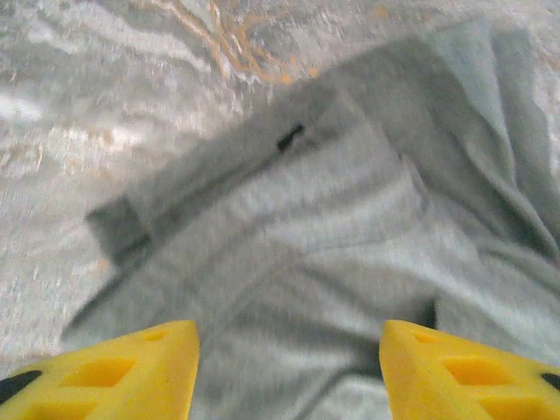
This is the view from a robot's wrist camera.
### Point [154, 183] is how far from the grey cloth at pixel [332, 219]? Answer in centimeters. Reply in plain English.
The grey cloth at pixel [332, 219] and point [154, 183] sit about 9.6 centimetres from each other.

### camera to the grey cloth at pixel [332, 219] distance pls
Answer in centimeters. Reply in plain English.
The grey cloth at pixel [332, 219] lies at roughly 16.9 centimetres from the camera.

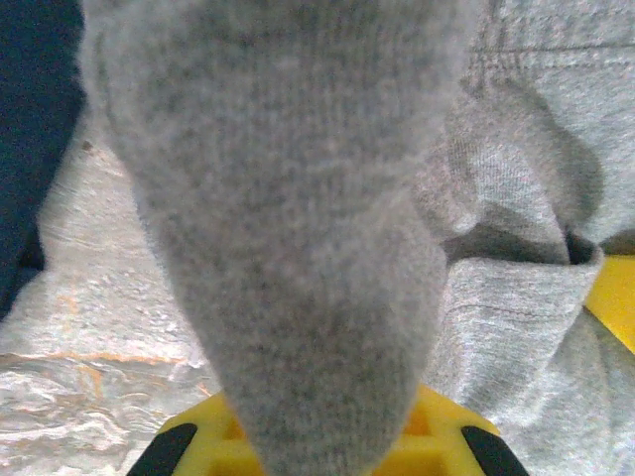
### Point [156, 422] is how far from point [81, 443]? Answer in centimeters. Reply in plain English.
Point [81, 443] and point [156, 422] sit about 4.0 centimetres from each other.

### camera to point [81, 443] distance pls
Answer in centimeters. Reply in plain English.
Point [81, 443] lies at roughly 21.6 centimetres from the camera.

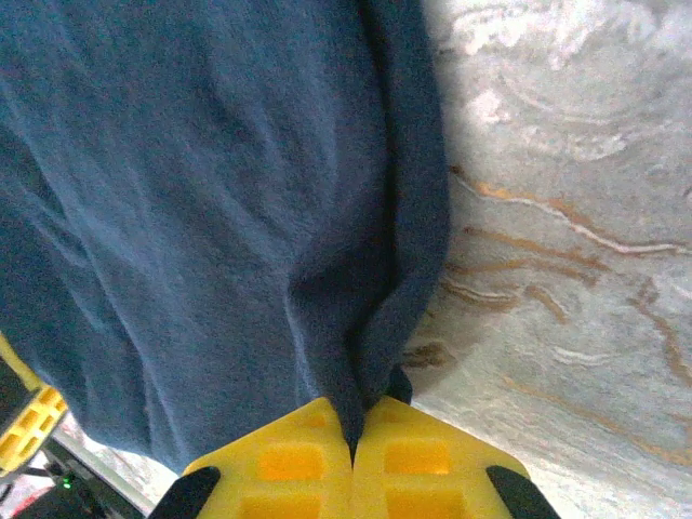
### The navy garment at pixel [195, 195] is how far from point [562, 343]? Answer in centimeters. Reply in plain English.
Point [562, 343] and the navy garment at pixel [195, 195] sit about 8.8 centimetres from each other.

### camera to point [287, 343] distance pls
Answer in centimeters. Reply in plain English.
Point [287, 343] lies at roughly 10.9 centimetres from the camera.

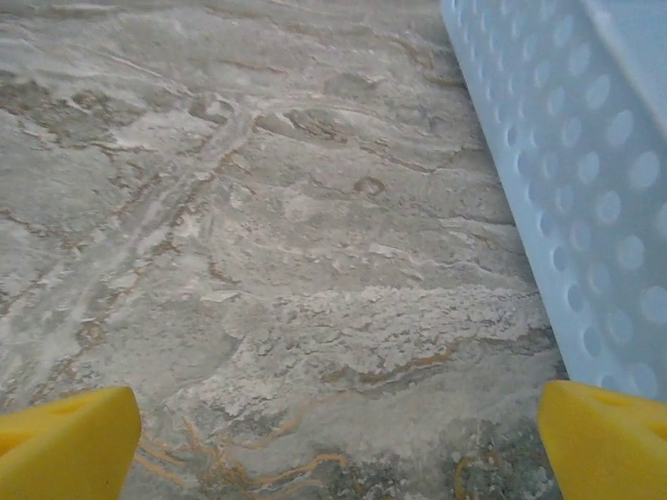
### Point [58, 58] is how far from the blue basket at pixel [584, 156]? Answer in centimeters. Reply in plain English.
The blue basket at pixel [584, 156] and point [58, 58] sit about 30.4 centimetres from each other.

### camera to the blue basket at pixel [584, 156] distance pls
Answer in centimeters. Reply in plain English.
The blue basket at pixel [584, 156] lies at roughly 12.2 centimetres from the camera.

